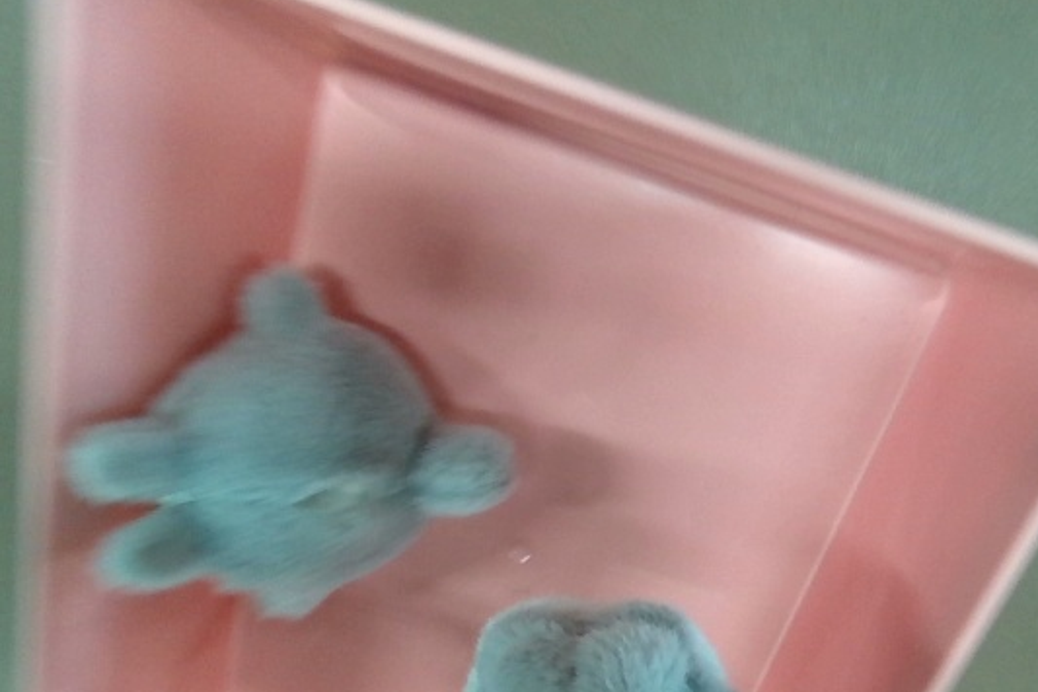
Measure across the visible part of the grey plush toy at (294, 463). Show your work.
Real size ≈ 9.8 cm
Edge pixels: (157, 589), (404, 363)
Size in the image = √((404 − 157)² + (589 − 363)²) = 335 px
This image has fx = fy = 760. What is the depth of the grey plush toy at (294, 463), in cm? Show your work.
Depth = focal length × real size / size in the image = 760 × 9.8 / 335 = 22.2 cm
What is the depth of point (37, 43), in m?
0.251
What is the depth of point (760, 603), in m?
0.292
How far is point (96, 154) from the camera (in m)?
0.176
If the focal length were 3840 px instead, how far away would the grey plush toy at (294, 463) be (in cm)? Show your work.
Depth = focal length × real size / size in the image = 3840 × 9.8 / 335 = 112.3 cm
